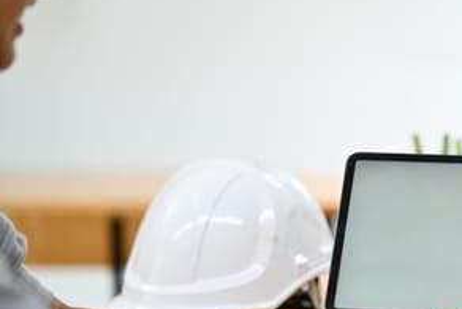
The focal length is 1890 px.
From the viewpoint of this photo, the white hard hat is 1.89 m away.
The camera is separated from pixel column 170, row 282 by 1.89 m.
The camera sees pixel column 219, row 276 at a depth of 1.89 m.
